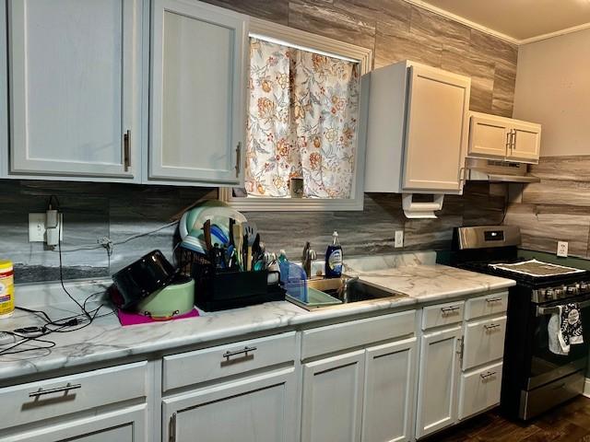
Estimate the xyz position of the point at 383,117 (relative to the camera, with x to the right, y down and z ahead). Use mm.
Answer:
(538, -628, 2492)

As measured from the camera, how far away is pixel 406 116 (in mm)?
2363

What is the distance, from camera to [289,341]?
168 centimetres

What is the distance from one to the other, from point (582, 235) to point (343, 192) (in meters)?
1.85

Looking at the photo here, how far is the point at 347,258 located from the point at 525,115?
206 centimetres

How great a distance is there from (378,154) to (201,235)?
1.24 meters

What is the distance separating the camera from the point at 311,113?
97.7 inches

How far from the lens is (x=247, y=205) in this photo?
2.21 meters

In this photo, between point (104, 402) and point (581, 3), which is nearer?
point (104, 402)

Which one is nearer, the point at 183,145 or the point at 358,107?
the point at 183,145

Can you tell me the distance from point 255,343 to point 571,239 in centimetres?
267

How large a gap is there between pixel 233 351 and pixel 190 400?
0.22m

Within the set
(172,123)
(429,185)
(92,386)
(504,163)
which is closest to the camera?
(92,386)

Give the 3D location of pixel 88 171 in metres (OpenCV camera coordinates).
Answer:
(-0.75, -0.18, 1.49)

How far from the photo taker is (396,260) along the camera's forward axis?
2807 millimetres

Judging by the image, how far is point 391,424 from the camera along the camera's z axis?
2.07 meters

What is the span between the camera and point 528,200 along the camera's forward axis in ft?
11.0

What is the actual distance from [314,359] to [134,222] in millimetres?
1025

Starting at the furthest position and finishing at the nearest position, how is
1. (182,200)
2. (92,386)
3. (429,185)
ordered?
(429,185), (182,200), (92,386)

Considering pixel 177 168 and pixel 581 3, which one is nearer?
pixel 177 168

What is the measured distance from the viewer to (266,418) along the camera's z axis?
5.47 ft

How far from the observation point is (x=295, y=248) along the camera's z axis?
2.41 metres

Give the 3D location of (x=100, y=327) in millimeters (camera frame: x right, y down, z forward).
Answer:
(-702, 383, 1482)
